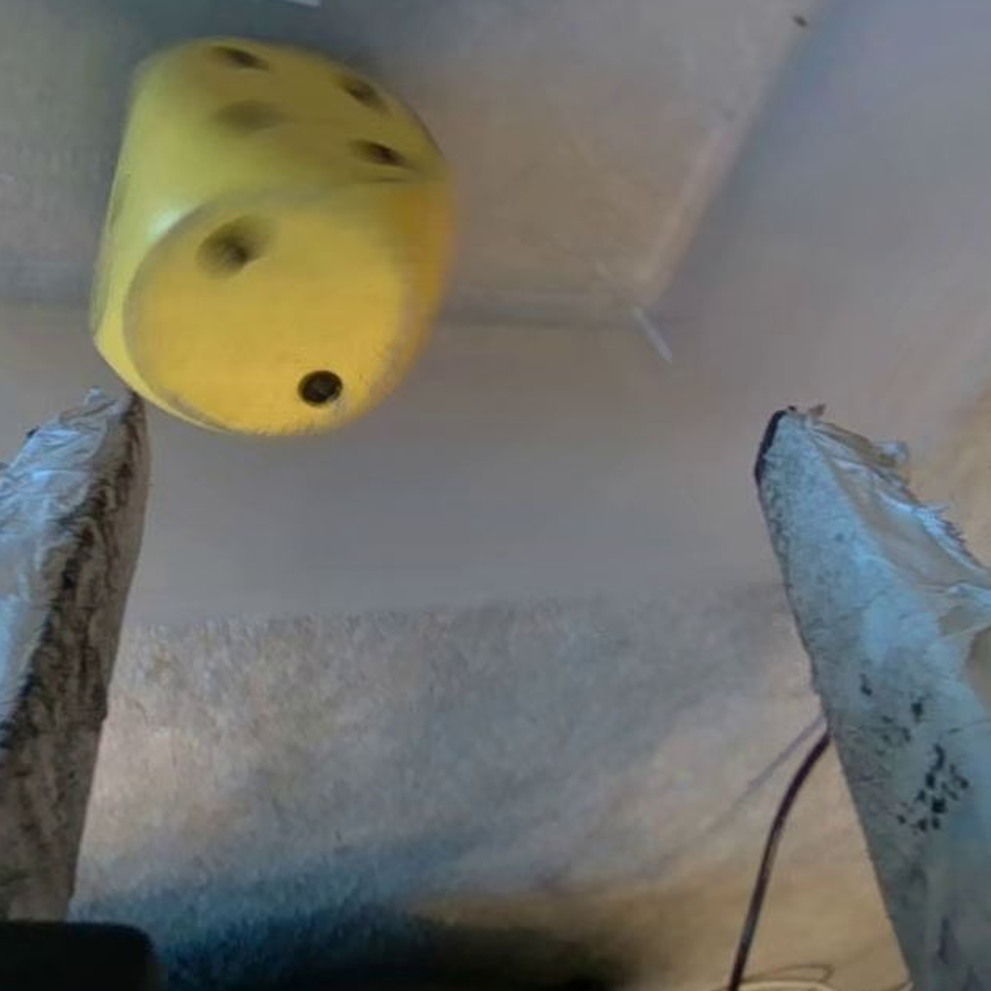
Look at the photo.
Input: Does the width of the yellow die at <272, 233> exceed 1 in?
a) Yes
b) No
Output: a
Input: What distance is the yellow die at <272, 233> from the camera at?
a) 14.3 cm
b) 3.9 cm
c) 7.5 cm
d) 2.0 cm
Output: a
